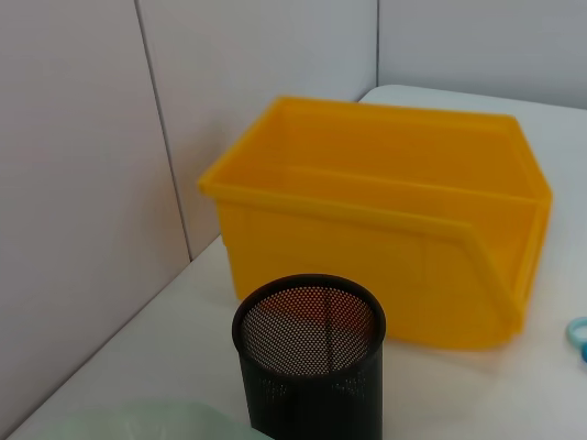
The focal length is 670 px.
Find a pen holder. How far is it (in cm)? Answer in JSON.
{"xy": [310, 380], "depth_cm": 33.1}
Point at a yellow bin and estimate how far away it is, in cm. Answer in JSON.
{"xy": [383, 220], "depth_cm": 40.6}
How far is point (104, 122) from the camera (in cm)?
45.0
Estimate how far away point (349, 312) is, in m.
0.393
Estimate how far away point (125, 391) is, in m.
0.474
